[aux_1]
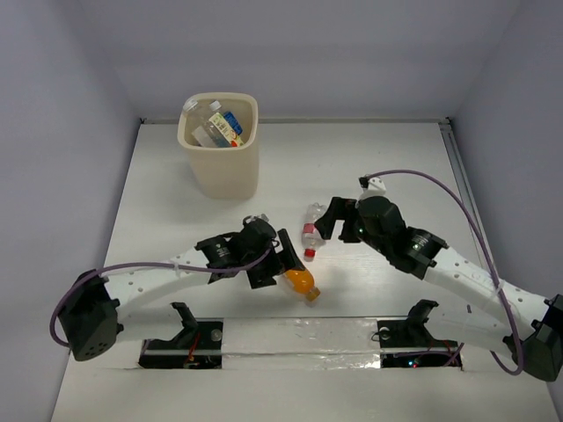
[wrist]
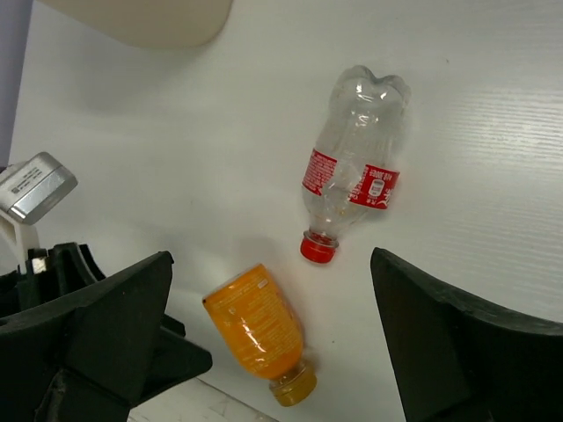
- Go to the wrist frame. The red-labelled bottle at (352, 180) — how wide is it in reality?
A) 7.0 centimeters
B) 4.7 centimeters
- A
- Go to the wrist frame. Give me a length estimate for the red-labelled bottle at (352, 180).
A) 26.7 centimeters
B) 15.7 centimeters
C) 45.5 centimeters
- B
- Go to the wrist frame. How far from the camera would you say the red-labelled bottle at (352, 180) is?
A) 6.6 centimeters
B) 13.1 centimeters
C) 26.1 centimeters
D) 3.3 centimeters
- C
